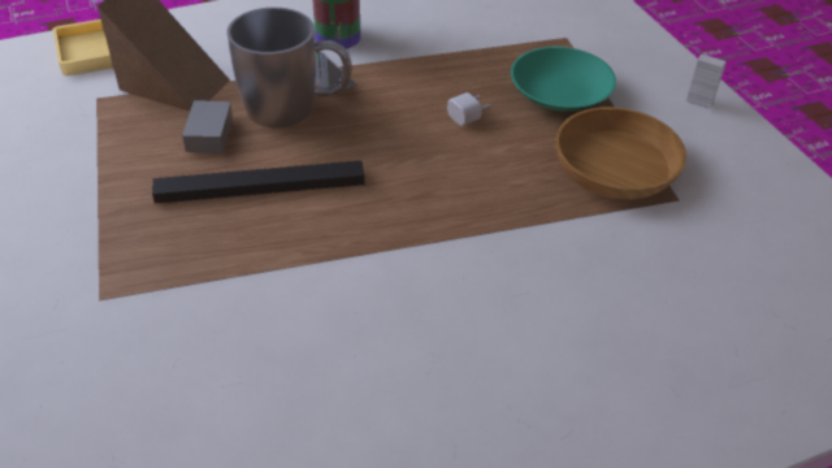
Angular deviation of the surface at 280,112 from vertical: 9°
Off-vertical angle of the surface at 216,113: 90°
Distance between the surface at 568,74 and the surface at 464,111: 15.8 cm
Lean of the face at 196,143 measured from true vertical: 0°
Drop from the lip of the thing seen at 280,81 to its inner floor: 9.2 cm
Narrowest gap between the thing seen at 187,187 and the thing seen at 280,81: 7.7 cm
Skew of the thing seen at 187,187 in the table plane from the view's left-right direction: 9°
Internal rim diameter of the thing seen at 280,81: 8.2 cm
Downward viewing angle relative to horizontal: 45°
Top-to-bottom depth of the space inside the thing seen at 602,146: 2.2 cm
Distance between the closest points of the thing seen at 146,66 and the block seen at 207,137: 0.7 cm
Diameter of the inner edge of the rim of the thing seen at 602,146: 12.5 cm
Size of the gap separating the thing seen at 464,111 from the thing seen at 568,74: 3.6 cm
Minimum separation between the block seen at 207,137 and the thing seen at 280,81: 1.2 cm
